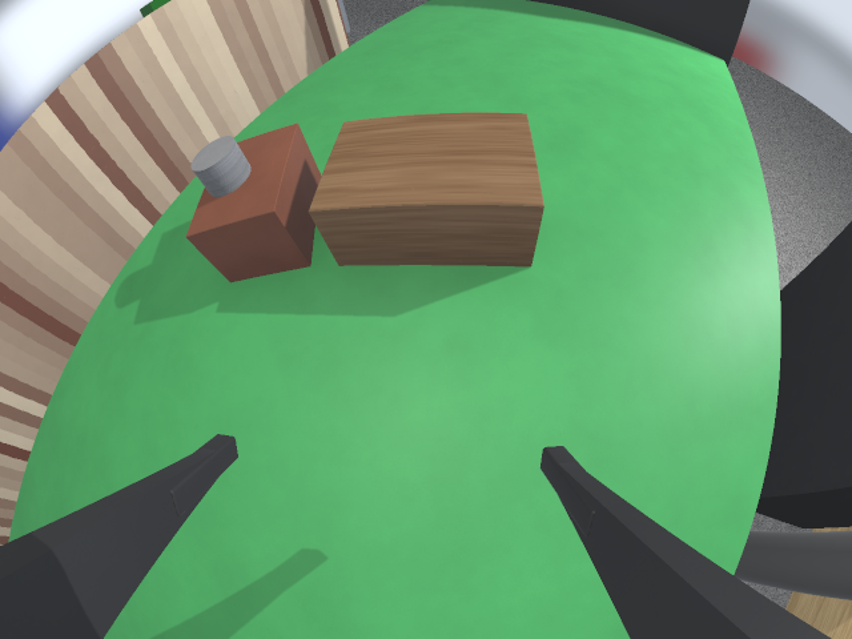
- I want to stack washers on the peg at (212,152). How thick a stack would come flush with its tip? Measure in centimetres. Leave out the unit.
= 2.7
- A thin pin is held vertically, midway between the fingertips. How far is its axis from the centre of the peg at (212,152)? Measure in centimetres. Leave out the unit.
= 22.8
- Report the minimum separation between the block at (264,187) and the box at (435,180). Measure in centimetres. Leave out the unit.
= 2.3
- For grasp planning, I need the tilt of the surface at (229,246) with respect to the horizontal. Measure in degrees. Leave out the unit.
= 90
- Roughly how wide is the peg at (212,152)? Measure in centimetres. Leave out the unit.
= 3.7
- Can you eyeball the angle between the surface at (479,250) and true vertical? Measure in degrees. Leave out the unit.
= 0
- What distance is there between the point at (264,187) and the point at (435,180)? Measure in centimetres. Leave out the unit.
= 11.5
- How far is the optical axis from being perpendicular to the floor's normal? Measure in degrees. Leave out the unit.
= 64
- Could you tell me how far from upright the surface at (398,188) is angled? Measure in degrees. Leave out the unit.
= 90
